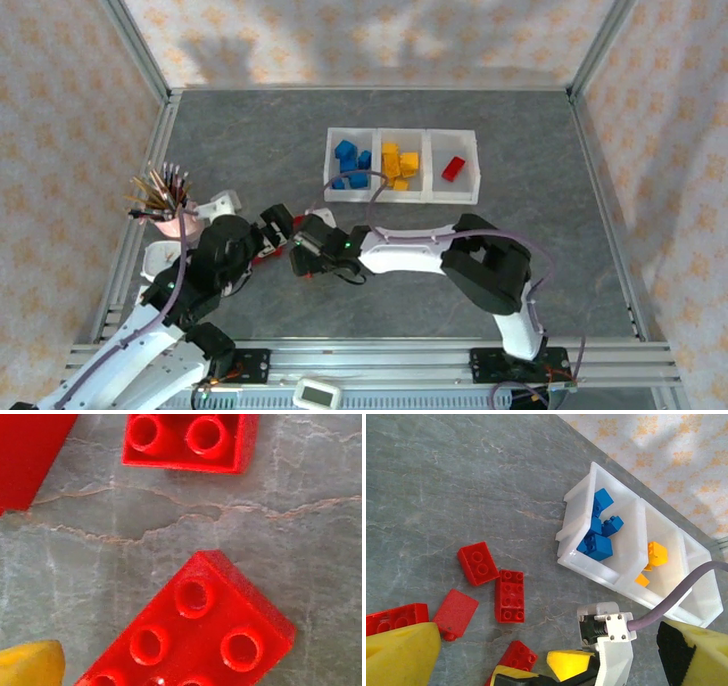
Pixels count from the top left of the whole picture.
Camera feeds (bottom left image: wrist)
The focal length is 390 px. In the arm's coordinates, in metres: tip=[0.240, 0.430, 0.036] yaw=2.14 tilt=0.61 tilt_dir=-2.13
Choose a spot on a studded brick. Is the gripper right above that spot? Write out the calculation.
Studded brick: at (176, 666)
Where the gripper would land: (221, 660)
Error right in the picture ≈ -0.009 m
Error up in the picture ≈ -0.001 m
Picture right, in the arm's axes = (cos(yaw), sin(yaw)) = (cos(2.14), sin(2.14)) = (-0.539, 0.842)
Picture up, in the arm's axes = (-sin(yaw), cos(yaw)) = (-0.842, -0.539)
Move = error right · picture right + error up · picture up = -0.009 · (-0.539, 0.842) + (-0.001) · (-0.842, -0.539) = (0.006, -0.007) m
Target = tip + move = (0.240, 0.430) + (0.006, -0.007) = (0.246, 0.423) m
Length of the move = √(0.006² + (-0.007)²) = 0.009 m
Lined up (within 0.02 m)? 0.009 < 0.02, so yes
